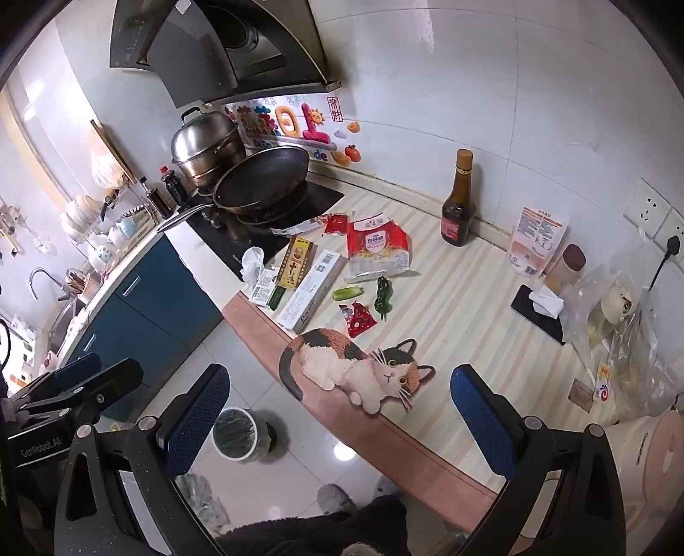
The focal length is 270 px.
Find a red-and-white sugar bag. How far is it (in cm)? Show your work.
Position in the image: (378, 252)
Edges: (346, 247), (411, 244)
Apparent size = sqrt((411 - 346)^2 + (247 - 244)^2) = 65 px
True size: about 16.3 cm
Distance = focal length * true size / apparent size = 270 * 16.3 / 65 = 67.7 cm
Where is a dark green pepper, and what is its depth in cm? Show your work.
Position in the image: (381, 295)
Edges: (382, 320), (384, 277)
Apparent size = sqrt((384 - 382)^2 + (320 - 277)^2) = 43 px
True size: about 9.5 cm
Distance = focal length * true size / apparent size = 270 * 9.5 / 43 = 59.7 cm
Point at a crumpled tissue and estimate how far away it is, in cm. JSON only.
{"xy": [252, 263], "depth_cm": 66.1}
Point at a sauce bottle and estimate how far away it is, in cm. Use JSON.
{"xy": [456, 205], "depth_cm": 52.1}
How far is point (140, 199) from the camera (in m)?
1.014
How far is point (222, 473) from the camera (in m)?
1.077
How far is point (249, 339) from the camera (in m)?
0.585
